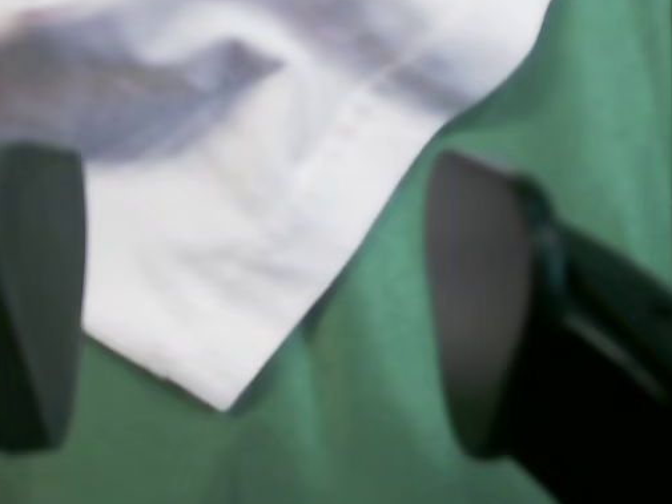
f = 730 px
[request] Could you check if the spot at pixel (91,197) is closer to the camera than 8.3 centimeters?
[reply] no
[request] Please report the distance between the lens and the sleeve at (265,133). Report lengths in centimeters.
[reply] 20.5 centimeters
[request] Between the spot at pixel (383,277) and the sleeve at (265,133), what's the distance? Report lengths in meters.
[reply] 0.055 meters
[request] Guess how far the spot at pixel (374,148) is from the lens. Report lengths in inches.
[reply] 8.4 inches
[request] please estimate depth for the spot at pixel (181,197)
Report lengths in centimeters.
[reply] 20.5 centimeters
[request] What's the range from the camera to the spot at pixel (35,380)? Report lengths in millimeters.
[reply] 83 millimeters
